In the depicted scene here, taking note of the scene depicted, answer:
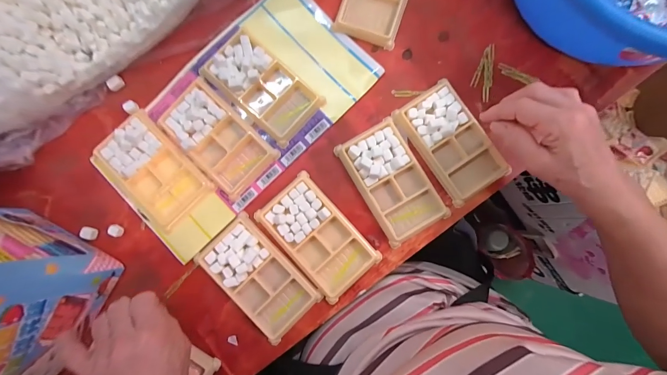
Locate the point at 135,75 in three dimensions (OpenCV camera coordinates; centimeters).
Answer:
(-25.3, -14.4, 38.6)

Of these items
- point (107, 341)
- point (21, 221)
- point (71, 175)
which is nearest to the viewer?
point (107, 341)

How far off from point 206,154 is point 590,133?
38.6 centimetres

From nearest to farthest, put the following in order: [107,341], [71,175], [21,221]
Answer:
[107,341]
[21,221]
[71,175]

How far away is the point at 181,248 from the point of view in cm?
35.8

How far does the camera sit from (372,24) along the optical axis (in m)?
0.379

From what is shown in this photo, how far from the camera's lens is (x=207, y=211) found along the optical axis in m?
0.361

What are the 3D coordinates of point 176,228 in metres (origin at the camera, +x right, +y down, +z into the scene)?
(-0.188, 0.049, 0.360)

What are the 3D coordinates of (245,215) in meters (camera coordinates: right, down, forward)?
(-0.106, 0.034, 0.361)

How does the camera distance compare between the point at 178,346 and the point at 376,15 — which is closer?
the point at 178,346

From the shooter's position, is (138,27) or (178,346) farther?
(138,27)

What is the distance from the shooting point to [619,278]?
0.972 ft

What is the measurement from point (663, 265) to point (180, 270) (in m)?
0.475

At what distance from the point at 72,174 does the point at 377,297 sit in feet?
1.309

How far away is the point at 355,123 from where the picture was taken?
37.0cm

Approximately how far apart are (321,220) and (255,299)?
0.394 ft

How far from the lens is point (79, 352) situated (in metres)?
0.259

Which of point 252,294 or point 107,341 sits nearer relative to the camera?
point 107,341

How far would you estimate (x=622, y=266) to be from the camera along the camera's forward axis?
285 mm

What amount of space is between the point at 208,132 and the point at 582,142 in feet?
1.222

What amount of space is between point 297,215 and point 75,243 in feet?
0.826

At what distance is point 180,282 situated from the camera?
35.8 centimetres

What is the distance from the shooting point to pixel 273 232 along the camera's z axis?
352 mm
